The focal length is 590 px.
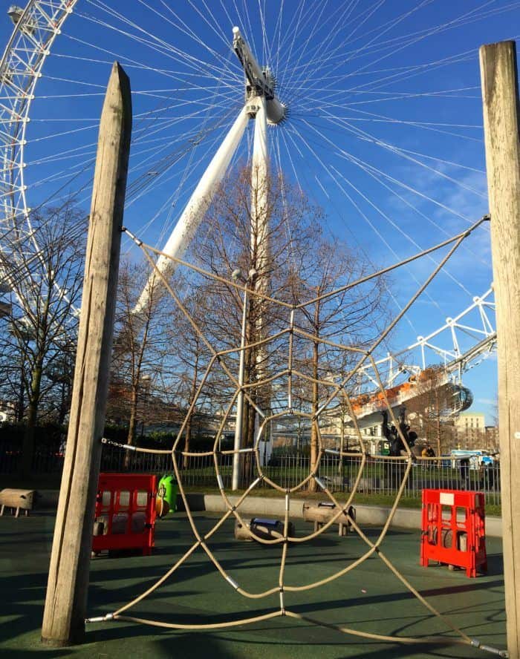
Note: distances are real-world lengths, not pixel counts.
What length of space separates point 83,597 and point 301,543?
671 cm

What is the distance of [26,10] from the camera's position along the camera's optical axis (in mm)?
28719

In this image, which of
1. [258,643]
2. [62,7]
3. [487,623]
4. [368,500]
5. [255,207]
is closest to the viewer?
[258,643]

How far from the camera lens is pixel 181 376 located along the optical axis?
86.7 feet

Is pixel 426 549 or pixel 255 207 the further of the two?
pixel 255 207

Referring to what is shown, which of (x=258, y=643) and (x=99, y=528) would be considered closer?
(x=258, y=643)

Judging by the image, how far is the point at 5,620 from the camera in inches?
208

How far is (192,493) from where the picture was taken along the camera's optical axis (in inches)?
647

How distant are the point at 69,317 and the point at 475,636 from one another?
21.9 metres

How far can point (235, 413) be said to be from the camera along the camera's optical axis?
104 ft

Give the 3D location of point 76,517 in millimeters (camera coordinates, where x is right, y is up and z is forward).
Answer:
(-1492, -1528, 4773)

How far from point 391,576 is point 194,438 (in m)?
26.1

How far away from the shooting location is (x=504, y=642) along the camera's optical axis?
5246mm

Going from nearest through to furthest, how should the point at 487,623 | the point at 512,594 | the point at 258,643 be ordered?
the point at 512,594, the point at 258,643, the point at 487,623

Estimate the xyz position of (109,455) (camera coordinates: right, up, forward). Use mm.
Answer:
(-5777, -4835, 22594)

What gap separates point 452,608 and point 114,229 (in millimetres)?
5343

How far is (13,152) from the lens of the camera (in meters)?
30.3

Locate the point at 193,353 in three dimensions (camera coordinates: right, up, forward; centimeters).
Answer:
(-282, -102, 2494)

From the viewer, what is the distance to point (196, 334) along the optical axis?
23.2 meters

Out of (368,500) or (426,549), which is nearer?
(426,549)

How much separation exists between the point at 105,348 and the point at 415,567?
6251mm

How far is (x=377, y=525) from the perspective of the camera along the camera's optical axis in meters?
14.0

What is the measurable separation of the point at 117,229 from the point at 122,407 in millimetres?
21113
